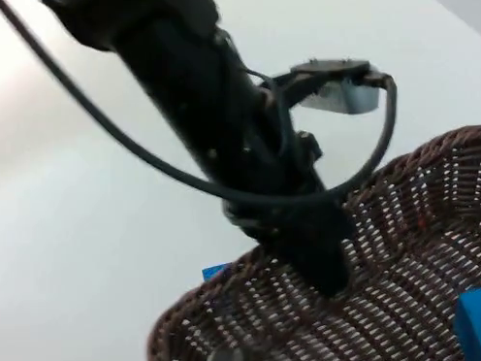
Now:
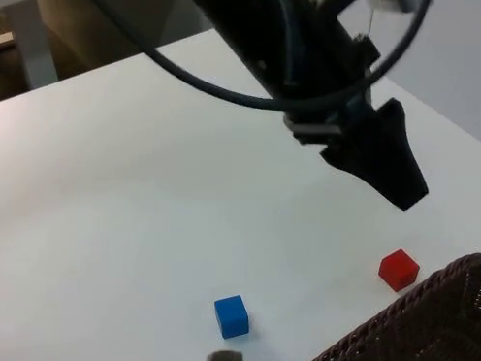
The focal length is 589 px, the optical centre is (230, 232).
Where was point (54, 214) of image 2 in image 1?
[22, 161]
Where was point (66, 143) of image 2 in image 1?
[35, 72]
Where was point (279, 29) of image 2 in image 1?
moved
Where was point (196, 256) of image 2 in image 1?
[185, 213]
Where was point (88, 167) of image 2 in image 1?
[61, 102]
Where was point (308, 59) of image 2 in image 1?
moved
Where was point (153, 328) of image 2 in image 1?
[135, 300]
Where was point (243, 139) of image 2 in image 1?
hidden
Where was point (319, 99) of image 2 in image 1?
moved
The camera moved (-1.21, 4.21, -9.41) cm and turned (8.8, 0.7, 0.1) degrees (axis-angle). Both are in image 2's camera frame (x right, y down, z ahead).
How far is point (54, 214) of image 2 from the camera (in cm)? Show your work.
Match in image 1: (22, 161)
Lens distortion: small
Corrected for the turn = (22, 161) rotated by (-8.8, -0.7, -0.1) degrees = (15, 252)
Disparity in x = 15 − 54 = -39 px
Pixels from centre = 15 − 230 = -215 px
Depth = (focal length × move right − pixels from centre × move ahead) ÷ disparity = (589 × (-1.21) − (-215) × (-9.41)) ÷ (-39) = (-712.69 − 2023.15) ÷ (-39) = -2735.84 ÷ (-39) = 70.1 cm
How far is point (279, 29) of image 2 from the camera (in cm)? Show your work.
Match in image 1: it moved, so can't triangulate
Depth ≈ 33.5 cm
